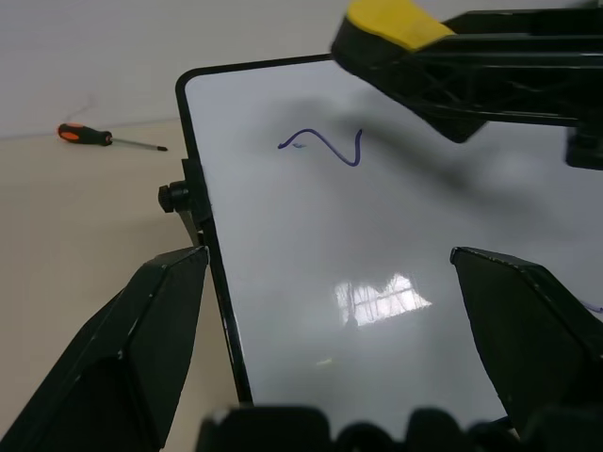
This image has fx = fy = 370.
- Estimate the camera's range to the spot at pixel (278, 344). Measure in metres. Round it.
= 0.14
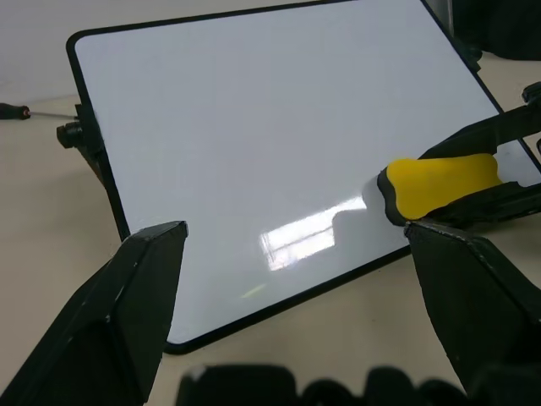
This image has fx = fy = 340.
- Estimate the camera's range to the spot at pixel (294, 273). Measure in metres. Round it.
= 0.17
